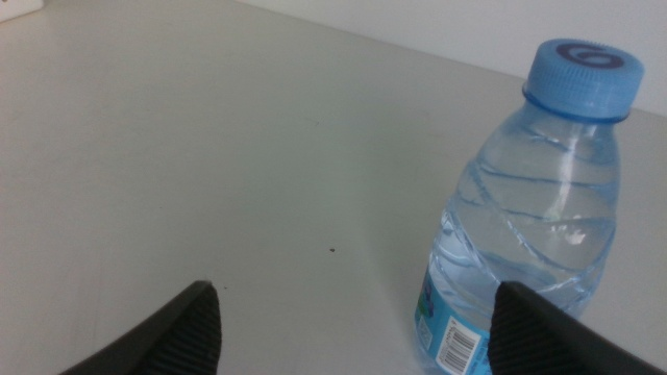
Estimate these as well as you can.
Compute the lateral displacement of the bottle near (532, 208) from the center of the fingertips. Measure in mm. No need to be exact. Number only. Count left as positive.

-60

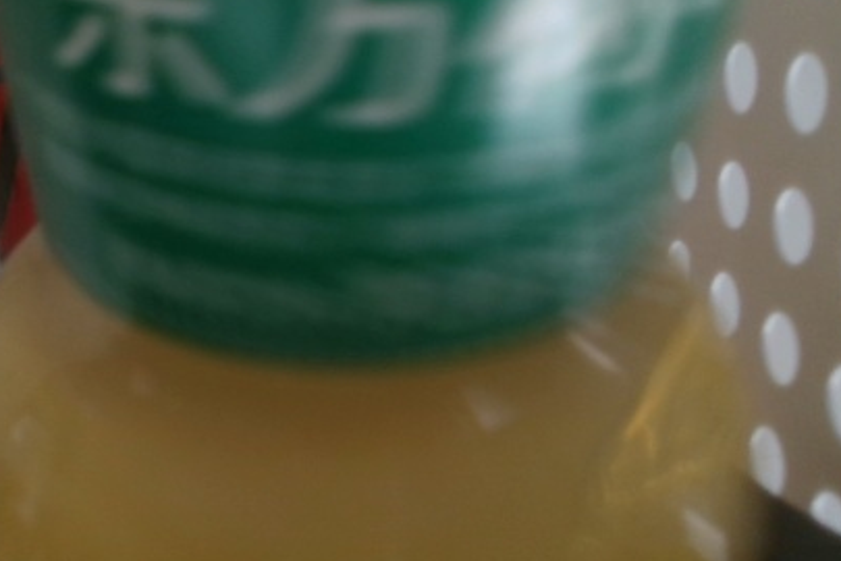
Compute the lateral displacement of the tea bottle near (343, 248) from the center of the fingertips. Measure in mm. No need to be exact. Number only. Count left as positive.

-5

